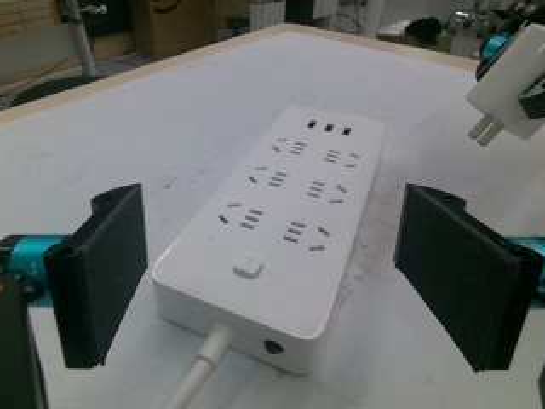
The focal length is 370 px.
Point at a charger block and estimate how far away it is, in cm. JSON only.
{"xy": [247, 273], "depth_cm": 17.5}
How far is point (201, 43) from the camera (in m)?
2.595
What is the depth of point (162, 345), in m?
0.182
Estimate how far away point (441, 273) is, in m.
0.088
